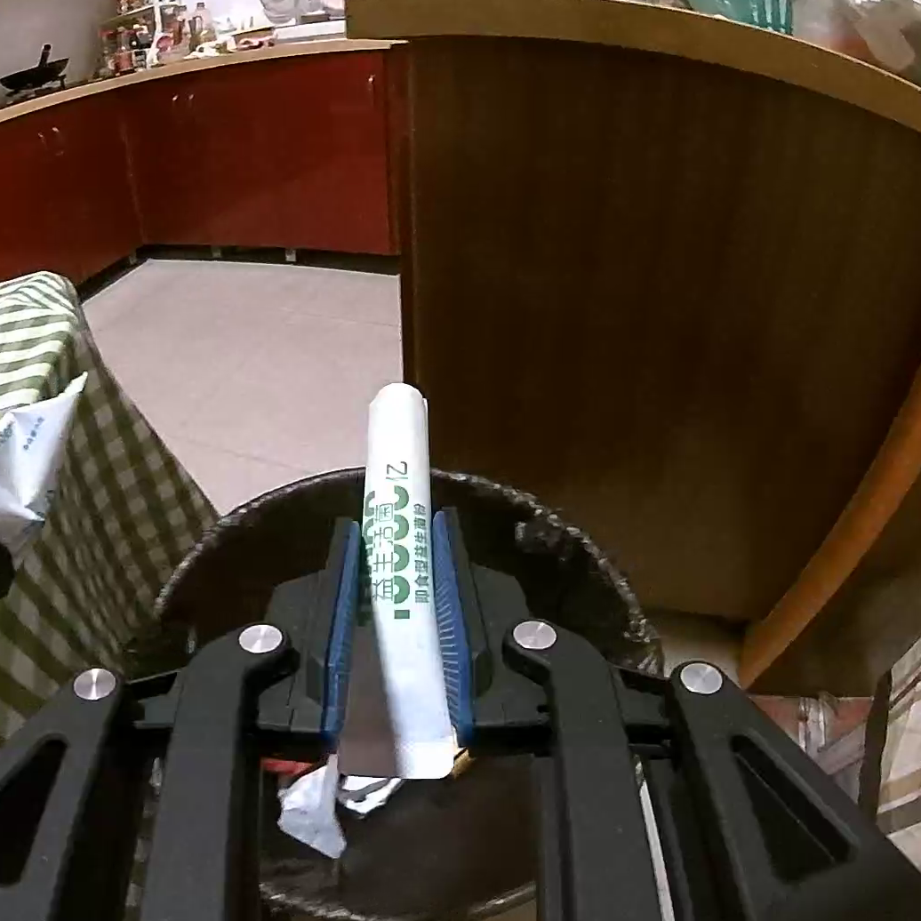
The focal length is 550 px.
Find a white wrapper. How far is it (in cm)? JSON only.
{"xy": [398, 465], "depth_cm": 13.0}
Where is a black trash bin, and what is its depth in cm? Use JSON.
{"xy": [443, 853], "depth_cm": 18.9}
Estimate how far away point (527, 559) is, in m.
0.262
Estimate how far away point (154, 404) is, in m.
1.254
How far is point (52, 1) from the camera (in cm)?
151.8
